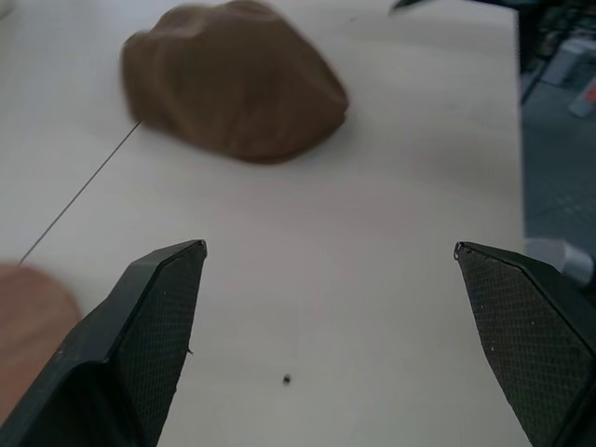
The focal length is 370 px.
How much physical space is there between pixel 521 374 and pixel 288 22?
390mm

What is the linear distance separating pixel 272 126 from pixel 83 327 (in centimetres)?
30.8

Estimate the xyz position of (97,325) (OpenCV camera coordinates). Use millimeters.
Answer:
(-33, 17, 61)

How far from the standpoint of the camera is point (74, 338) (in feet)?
0.195

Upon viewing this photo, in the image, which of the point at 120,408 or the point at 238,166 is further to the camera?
the point at 238,166

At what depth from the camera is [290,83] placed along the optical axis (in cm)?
35.8

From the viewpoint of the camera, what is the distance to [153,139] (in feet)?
1.225

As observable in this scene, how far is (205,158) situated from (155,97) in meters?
0.080

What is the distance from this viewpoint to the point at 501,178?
36.2cm

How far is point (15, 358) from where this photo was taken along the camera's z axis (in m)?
0.236

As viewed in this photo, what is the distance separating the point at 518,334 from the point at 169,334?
0.072 meters

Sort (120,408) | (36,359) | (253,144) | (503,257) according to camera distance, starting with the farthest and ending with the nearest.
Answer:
1. (253,144)
2. (36,359)
3. (503,257)
4. (120,408)

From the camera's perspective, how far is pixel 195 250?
0.304ft

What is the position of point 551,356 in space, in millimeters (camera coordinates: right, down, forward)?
(46, 24, 65)

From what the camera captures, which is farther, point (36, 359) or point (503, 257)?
point (36, 359)

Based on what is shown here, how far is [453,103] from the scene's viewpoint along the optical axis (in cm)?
42.7

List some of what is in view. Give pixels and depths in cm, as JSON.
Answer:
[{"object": "cap", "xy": [234, 78], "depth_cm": 34.8}]

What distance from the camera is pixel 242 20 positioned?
361 mm
